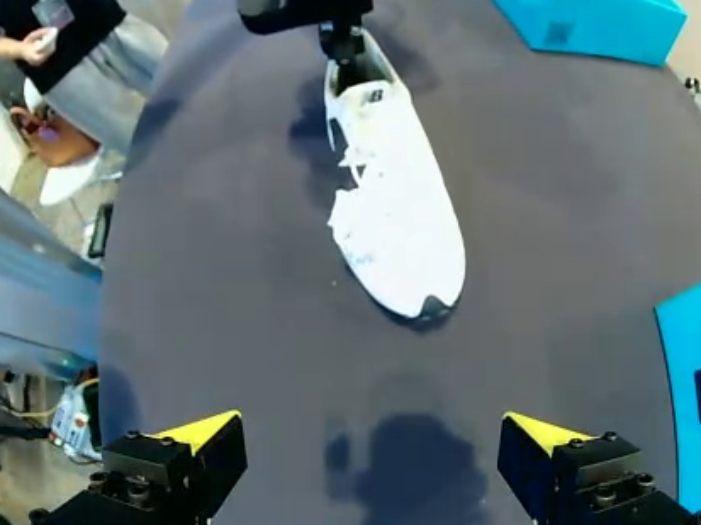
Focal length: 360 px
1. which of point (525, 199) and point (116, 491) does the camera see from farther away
point (525, 199)
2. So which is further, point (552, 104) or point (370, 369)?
point (552, 104)
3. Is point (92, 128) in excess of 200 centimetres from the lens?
no
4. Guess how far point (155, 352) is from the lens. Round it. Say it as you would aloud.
thirty-five centimetres
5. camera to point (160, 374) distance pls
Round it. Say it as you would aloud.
thirty-four centimetres
